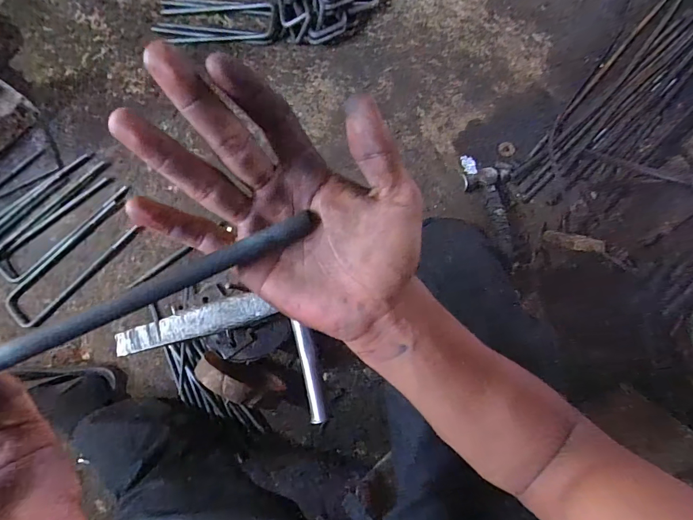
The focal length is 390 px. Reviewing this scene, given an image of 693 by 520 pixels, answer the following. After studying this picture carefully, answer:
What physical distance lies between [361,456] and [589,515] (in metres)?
0.69

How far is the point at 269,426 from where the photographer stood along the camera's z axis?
2.829 ft

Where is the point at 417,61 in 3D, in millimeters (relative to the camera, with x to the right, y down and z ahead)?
(196, -553, 1076)

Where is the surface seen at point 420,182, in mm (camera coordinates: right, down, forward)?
(192, -202, 1002)

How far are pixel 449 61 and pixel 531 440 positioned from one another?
1.06 m

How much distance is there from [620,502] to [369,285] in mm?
197

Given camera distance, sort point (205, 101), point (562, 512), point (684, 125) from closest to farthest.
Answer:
point (205, 101) → point (562, 512) → point (684, 125)

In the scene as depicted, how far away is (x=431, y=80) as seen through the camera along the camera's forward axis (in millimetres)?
1060

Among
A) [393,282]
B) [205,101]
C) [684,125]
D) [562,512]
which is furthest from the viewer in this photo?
[684,125]

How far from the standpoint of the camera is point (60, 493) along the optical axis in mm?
191

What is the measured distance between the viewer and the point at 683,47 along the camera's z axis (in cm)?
103.7

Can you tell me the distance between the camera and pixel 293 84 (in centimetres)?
108.0

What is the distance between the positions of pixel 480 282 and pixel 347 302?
0.71 meters

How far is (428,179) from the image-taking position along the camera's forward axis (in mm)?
991

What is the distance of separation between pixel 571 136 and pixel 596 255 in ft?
1.25

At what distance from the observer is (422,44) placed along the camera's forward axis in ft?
3.56

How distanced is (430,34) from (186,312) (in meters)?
1.00

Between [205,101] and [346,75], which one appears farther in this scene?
[346,75]

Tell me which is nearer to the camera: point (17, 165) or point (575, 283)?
point (575, 283)

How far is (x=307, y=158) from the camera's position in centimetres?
21.0

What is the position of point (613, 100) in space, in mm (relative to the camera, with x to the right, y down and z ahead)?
(699, -417, 1013)

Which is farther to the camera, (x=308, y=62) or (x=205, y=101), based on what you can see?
(x=308, y=62)

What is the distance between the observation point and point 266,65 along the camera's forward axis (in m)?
1.10
